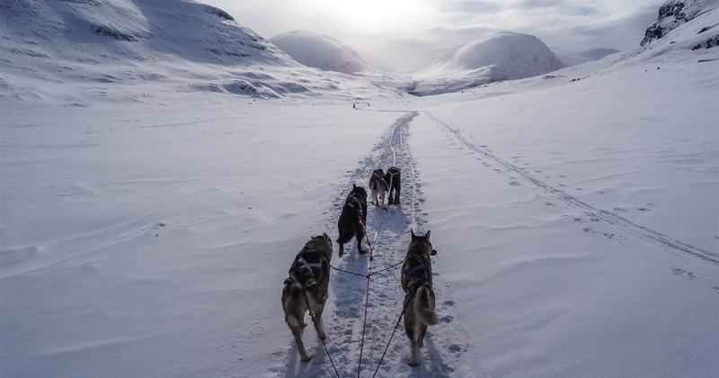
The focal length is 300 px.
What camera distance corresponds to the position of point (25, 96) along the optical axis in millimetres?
32750

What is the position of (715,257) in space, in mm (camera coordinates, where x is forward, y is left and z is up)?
(4051, -4754, -917)

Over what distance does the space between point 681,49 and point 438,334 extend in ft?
161

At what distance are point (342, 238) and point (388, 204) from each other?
2286 mm

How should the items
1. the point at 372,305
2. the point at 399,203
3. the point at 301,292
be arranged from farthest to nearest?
the point at 399,203, the point at 372,305, the point at 301,292

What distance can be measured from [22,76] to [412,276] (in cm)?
6867

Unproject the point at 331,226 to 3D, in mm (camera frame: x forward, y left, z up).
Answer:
(5980, 558, -735)

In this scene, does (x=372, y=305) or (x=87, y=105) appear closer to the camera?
(x=372, y=305)

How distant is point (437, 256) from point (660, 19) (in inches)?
4300

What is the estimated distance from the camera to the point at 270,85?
68938 mm

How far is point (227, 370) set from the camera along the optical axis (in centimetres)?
298

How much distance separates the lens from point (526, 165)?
914 cm

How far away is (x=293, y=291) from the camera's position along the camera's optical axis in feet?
9.71

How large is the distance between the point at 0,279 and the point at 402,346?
5486 mm

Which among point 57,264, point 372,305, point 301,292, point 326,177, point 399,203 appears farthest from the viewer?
point 326,177

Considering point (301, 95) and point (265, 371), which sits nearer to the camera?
point (265, 371)

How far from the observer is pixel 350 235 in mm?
4961

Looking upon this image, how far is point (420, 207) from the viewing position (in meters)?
6.77

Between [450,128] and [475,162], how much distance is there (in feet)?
28.1

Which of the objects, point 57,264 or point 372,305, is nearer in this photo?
point 372,305

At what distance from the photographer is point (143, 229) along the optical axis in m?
5.69

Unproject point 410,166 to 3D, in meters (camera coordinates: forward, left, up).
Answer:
(9.94, -1.66, 0.72)

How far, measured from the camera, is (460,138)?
575 inches
